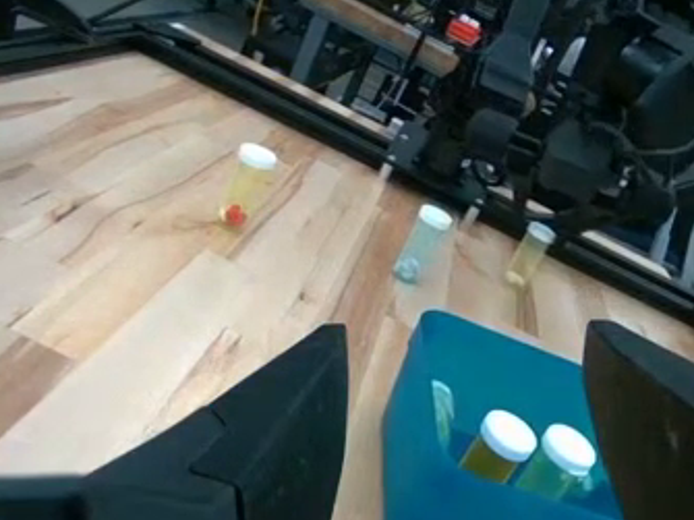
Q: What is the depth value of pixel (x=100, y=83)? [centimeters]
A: 65.7
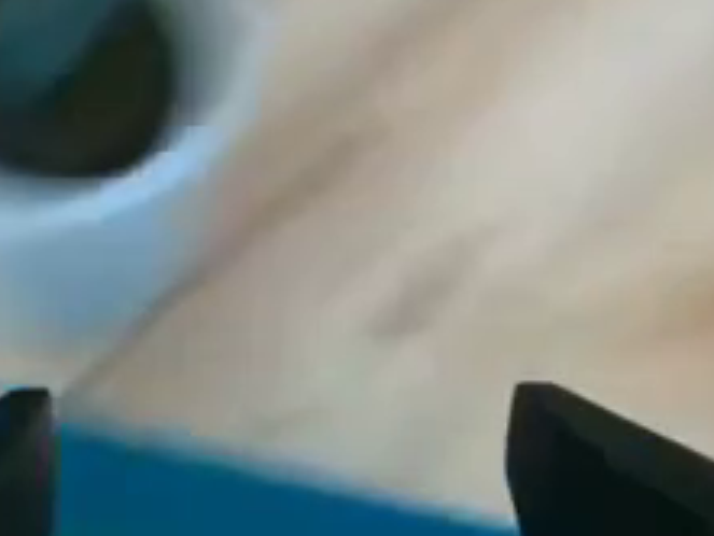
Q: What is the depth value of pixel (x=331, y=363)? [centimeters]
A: 29.7
